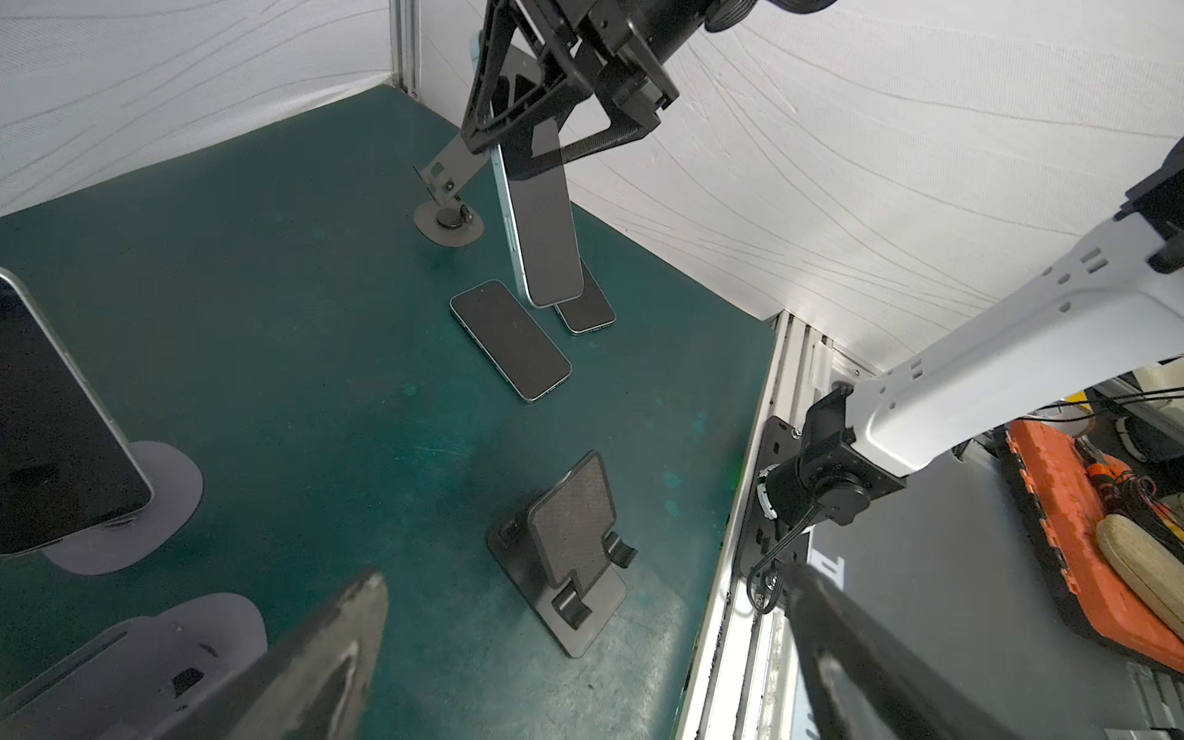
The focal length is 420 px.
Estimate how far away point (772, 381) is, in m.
0.558
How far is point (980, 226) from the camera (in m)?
0.480
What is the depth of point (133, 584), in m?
0.272
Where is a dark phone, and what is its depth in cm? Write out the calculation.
Position in the image: (491, 314)
Edges: (469, 290), (552, 388)
Size in the image = √((552 − 469)² + (388 − 290)²) = 128 px
Physical size ≈ 14.4 cm
Distance = focal length × physical size ÷ size in the image = 420 × 14.4 ÷ 128 = 47.2 cm
